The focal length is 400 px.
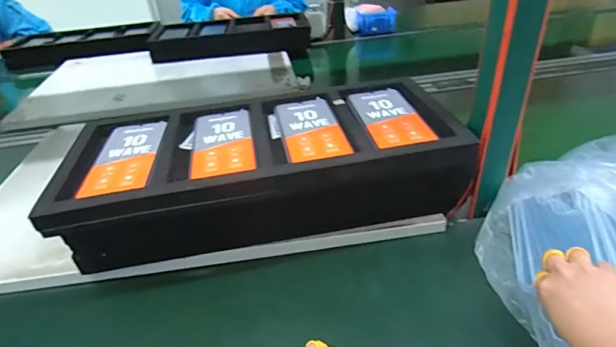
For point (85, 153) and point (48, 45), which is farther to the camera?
point (48, 45)

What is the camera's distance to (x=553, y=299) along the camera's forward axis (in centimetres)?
35.0

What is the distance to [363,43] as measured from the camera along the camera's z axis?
4.554ft

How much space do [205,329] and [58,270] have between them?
0.222m

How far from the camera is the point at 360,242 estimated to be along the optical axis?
53.7 centimetres

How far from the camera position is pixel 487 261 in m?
0.476

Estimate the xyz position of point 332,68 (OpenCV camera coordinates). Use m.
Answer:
(0.087, -0.372, 1.427)

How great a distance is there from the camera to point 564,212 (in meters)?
0.468

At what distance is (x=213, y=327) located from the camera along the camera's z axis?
1.499ft

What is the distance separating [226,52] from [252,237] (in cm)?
84.9

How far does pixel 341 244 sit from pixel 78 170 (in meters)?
0.337

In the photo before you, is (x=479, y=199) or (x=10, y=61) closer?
(x=479, y=199)

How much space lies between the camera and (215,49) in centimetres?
123.5

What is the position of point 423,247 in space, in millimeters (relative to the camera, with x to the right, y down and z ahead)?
(154, 98, 532)

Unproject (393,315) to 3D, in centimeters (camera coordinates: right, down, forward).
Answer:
(9.8, 16.2, 45.7)

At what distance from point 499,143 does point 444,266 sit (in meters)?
0.169

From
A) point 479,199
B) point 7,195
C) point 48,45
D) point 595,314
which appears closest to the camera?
point 595,314

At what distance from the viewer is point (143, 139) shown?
0.541m

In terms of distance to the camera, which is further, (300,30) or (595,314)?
(300,30)

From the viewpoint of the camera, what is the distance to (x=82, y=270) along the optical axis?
49.6 centimetres

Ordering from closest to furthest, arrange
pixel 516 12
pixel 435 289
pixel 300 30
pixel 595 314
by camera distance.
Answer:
1. pixel 595 314
2. pixel 516 12
3. pixel 435 289
4. pixel 300 30

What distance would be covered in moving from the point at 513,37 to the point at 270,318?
405 mm

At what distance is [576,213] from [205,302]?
44.4 cm
